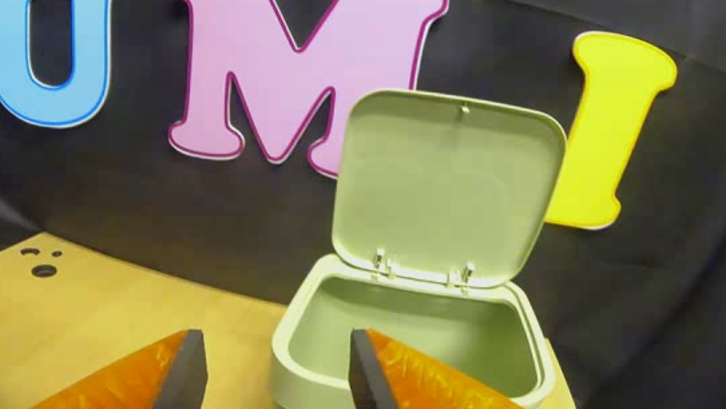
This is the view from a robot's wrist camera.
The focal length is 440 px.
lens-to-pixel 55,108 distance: 0.536 m
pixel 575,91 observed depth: 0.473 m
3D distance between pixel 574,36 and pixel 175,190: 0.610 m
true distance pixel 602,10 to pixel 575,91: 0.125 m
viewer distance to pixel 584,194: 0.533 m
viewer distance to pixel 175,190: 0.612 m
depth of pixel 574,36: 0.443 m
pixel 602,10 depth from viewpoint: 0.422 m
